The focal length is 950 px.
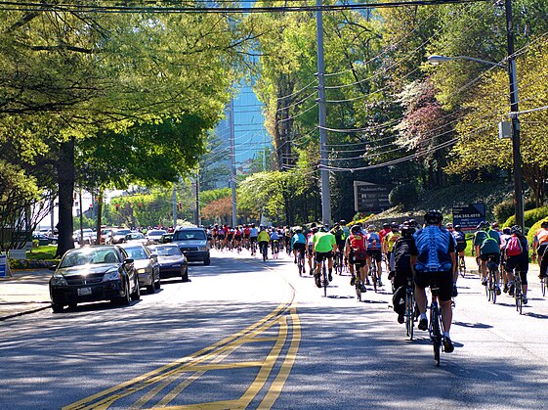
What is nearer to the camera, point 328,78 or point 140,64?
point 140,64

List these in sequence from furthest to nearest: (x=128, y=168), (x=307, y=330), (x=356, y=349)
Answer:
(x=128, y=168) > (x=307, y=330) > (x=356, y=349)

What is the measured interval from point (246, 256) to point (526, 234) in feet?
78.0

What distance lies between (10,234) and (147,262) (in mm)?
36758

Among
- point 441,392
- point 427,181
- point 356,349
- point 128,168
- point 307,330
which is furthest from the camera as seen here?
point 427,181

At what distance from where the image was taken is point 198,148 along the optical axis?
51.5 metres

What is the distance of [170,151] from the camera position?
167 feet

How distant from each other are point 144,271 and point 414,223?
575 inches

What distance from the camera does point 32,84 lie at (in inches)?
844

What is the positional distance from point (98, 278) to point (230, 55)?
12869 millimetres

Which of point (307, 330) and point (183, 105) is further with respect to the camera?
point (183, 105)

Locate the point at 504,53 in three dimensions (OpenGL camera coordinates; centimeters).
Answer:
(1381, 907, -5715)

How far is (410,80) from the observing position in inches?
2694

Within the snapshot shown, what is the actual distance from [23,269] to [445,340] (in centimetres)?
3717

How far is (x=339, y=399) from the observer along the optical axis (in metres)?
9.36

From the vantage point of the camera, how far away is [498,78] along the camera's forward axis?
47251 mm

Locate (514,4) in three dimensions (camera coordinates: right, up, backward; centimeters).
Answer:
(1432, 1193, -5684)

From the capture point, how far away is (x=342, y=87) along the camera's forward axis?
76.4m

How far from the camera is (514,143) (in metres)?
34.8

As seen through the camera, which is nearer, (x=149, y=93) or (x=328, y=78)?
(x=149, y=93)

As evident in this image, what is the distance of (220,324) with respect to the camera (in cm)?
1814

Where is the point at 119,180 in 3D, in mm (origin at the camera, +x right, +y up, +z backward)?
(-8215, 1300, -50844)

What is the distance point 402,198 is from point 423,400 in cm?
6053
